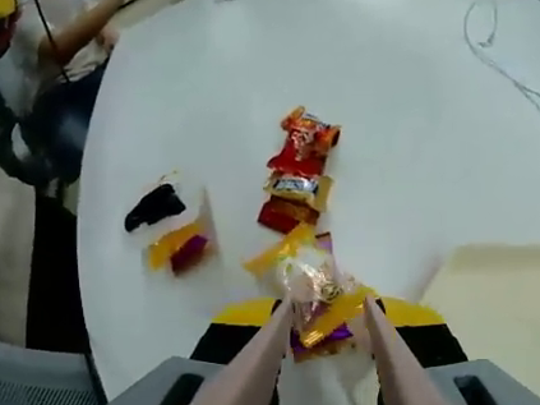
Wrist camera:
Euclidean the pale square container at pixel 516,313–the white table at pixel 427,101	22.1 cm
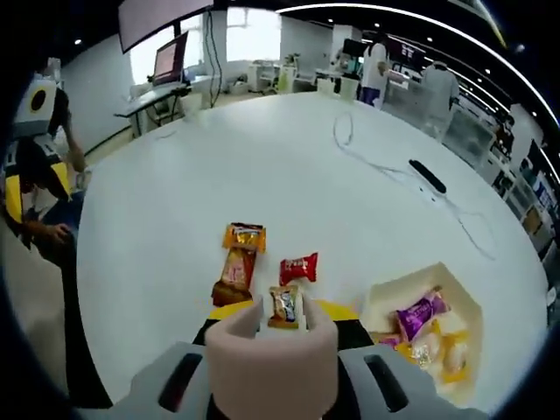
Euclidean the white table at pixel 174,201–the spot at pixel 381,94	168.2 cm
